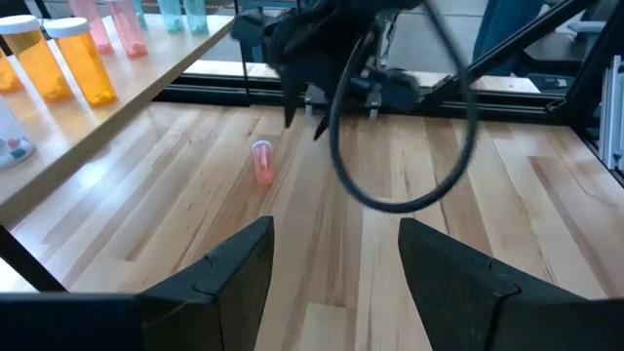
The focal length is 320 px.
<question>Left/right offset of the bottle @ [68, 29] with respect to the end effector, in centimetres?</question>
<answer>Left: 18.6 cm.</answer>
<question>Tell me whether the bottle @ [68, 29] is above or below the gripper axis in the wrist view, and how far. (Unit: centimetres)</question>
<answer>Up: 7.9 cm.</answer>
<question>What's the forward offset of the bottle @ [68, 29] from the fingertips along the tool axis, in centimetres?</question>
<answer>14.8 cm.</answer>
